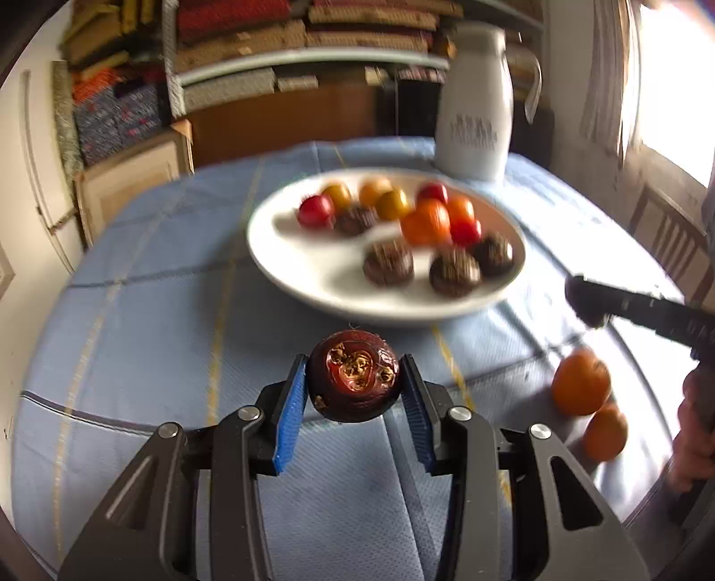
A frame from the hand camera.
| the blue checked tablecloth at x=133, y=322 / the surface at x=325, y=333 distance | 183 millimetres |
| the surface at x=245, y=408 / the larger at x=580, y=380 distance | 177 millimetres |
| the surface at x=468, y=386 / the surface at x=481, y=273 distance | 96 millimetres |
